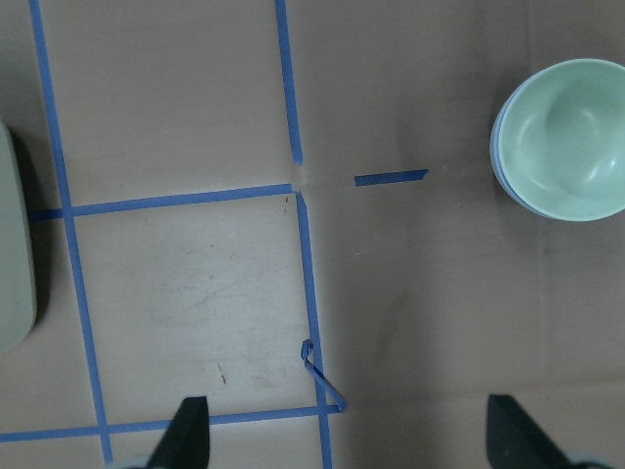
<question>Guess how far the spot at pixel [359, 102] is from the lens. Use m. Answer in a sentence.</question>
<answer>From the lens, the spot at pixel [359, 102] is about 0.446 metres away.</answer>
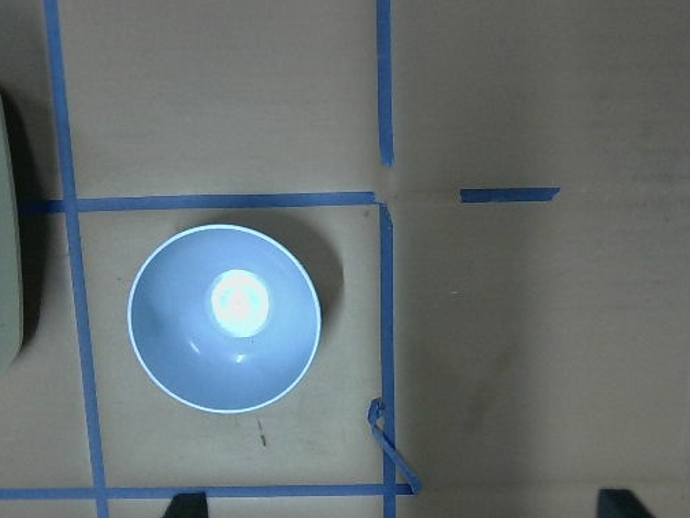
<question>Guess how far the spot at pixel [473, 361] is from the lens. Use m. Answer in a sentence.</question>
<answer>From the lens, the spot at pixel [473, 361] is about 0.495 metres away.</answer>
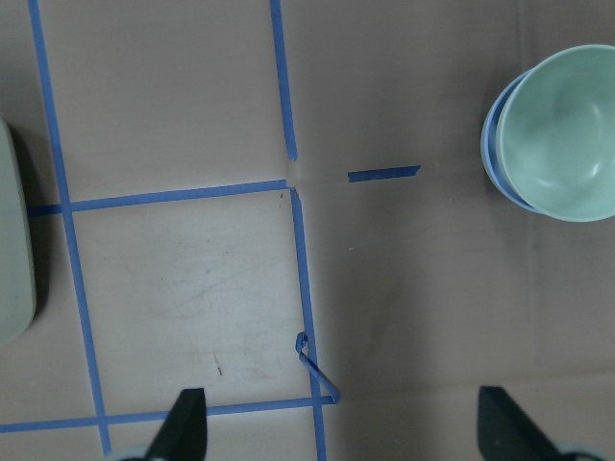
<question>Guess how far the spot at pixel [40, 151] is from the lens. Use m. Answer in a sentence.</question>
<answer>From the lens, the spot at pixel [40, 151] is about 0.455 metres away.</answer>
